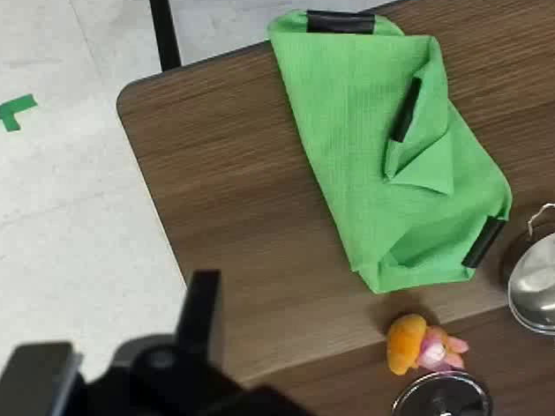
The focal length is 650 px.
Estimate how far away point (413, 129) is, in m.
0.470
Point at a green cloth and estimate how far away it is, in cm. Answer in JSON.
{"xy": [416, 191], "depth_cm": 50.0}
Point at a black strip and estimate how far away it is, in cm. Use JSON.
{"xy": [325, 22], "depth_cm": 45.7}
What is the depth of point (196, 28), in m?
1.134
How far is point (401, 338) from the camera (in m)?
0.553
